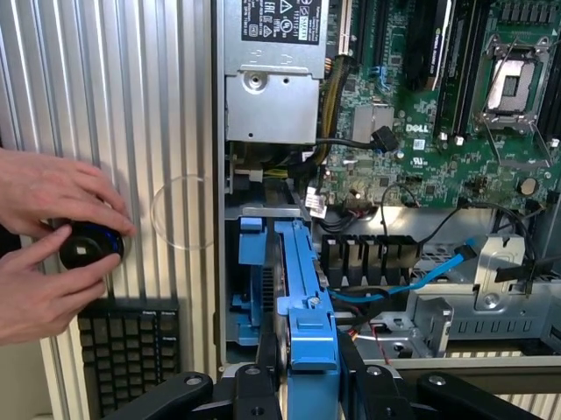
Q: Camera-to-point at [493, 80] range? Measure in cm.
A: approximately 36.4 cm
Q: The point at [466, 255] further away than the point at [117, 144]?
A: no
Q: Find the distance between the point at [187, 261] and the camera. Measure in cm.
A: approximately 44.1 cm
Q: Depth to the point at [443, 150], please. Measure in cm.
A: approximately 40.1 cm
